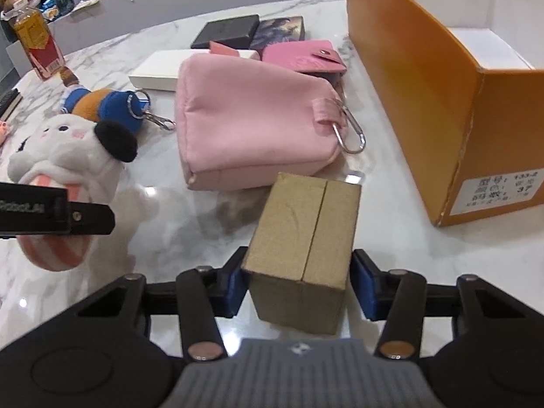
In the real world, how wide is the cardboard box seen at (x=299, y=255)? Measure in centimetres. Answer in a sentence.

The physical width of the cardboard box seen at (x=299, y=255) comes out to 3.6 cm.

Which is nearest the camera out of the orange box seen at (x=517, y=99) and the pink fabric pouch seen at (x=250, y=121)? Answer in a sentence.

Depth-wise, of the orange box seen at (x=517, y=99) and the pink fabric pouch seen at (x=250, y=121), the nearer is the orange box.

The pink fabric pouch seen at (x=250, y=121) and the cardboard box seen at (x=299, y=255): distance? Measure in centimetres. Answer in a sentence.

Measured in 3D, the distance from the pink fabric pouch seen at (x=250, y=121) to the cardboard box seen at (x=299, y=255) is 11.0 cm.

